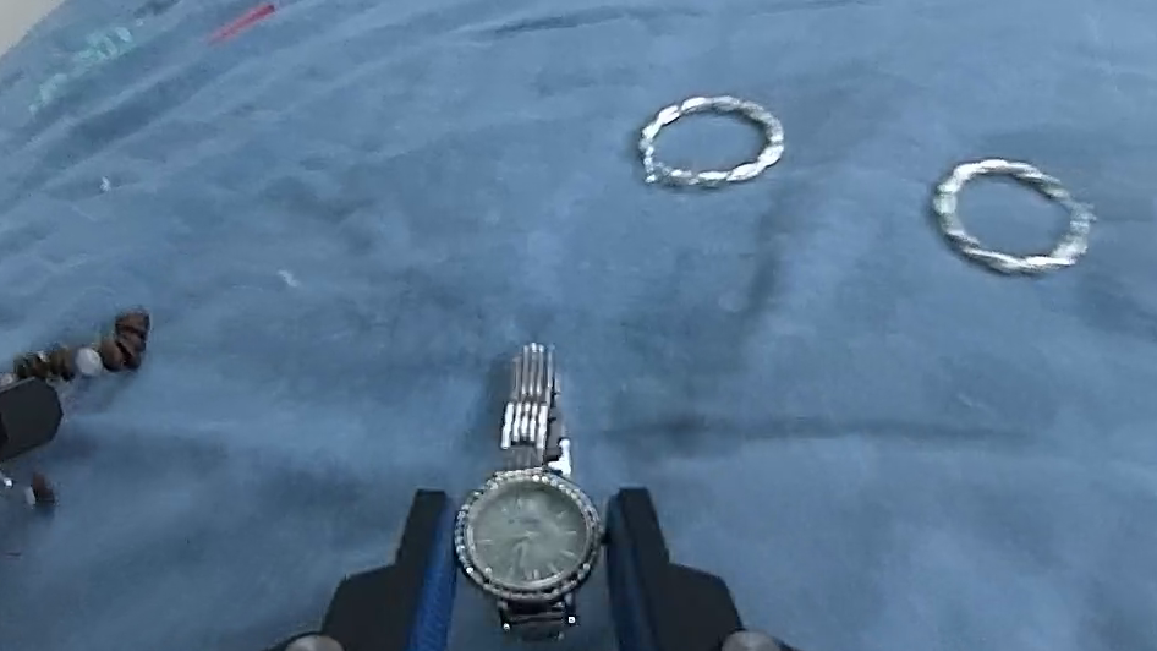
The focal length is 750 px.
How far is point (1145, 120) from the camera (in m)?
0.166
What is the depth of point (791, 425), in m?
0.143
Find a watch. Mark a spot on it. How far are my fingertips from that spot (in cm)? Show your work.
Where the fingertips would meet: pixel (536, 523), depth ≈ 12.9 cm
Watch: pixel (525, 531), depth ≈ 11.9 cm
Ahead = object depth − fingertip depth = 11.9 − 12.9 = -1.0 cm
Right of the fingertips ≈ -0.2 cm
Down from the fingertips ≈ -0.2 cm
Distance = √(ahead² + right² + down²) = √((-1.0)² + (-0.2)² + (-0.2)²) = 1.0 cm
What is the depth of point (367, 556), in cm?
14.9
